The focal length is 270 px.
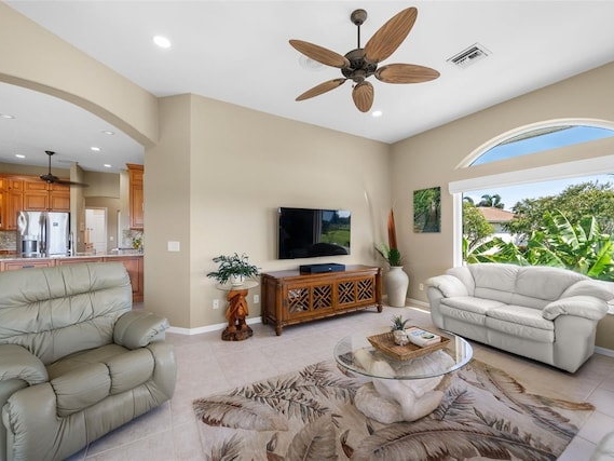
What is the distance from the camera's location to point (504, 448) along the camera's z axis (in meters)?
1.62

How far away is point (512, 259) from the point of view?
3.84 metres

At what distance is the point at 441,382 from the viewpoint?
7.46 feet

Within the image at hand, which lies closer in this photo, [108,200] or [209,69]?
[209,69]

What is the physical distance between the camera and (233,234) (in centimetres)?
376

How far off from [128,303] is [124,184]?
5.43 meters

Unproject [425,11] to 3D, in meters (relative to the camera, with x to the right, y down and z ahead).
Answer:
(0.96, -1.76, 2.15)

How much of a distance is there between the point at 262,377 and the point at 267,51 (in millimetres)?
3091

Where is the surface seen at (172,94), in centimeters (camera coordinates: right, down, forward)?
(-174, -176, 352)

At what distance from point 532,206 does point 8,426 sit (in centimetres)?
523

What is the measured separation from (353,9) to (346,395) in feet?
10.1

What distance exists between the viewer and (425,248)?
4.69m

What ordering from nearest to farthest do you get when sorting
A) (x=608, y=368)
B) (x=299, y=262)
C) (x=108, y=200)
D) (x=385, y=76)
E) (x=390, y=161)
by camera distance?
(x=385, y=76), (x=608, y=368), (x=299, y=262), (x=390, y=161), (x=108, y=200)

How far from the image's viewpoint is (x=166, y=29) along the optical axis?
2.39 metres

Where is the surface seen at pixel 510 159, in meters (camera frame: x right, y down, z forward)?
(2.76, -0.96, 3.59)

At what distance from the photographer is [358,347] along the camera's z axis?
2228 mm

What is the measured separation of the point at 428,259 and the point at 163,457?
4.31 meters

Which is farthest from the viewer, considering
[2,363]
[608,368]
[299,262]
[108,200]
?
[108,200]

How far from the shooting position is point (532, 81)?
10.2 feet

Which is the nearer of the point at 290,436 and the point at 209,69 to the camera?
the point at 290,436

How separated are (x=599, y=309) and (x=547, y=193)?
169 centimetres

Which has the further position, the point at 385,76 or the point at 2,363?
the point at 385,76

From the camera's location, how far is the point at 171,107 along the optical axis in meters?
3.55
